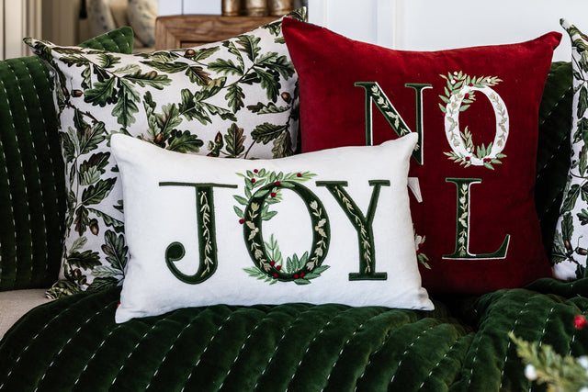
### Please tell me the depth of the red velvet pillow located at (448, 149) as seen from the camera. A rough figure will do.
Measured from the camera, the red velvet pillow located at (448, 149) is 1.8 metres away.

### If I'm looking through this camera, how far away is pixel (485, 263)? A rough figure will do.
Relative to the camera, pixel (485, 263) sits at a depth of 1.8 metres.

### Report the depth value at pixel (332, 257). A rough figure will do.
The distance from the camera to pixel (332, 257) comes out to 1.6 metres.

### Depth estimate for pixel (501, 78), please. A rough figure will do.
From the viewpoint of this photo, pixel (501, 78) is 1.8 metres away.

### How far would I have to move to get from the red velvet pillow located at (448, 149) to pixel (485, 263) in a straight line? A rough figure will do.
The actual distance between the red velvet pillow located at (448, 149) and pixel (485, 263) is close to 0.2 metres.

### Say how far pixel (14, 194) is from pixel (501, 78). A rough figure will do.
The actual distance between pixel (14, 194) and pixel (501, 78) is close to 0.9 metres.

